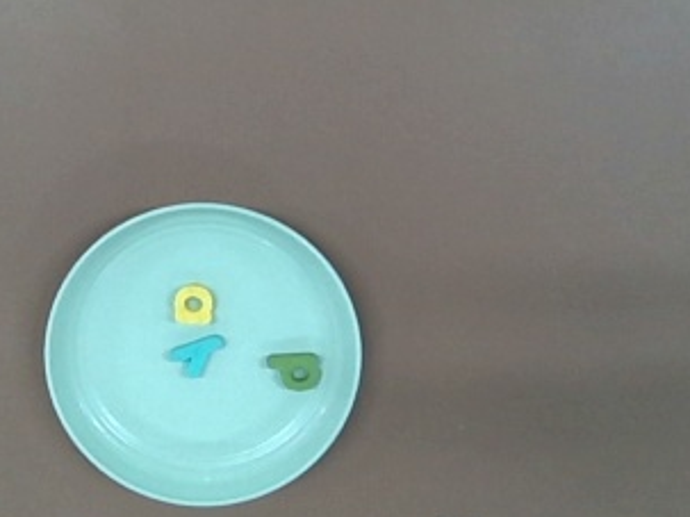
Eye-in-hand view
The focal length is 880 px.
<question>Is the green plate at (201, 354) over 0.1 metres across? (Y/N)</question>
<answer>Y</answer>
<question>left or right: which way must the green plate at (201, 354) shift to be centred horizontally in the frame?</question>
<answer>Right</answer>
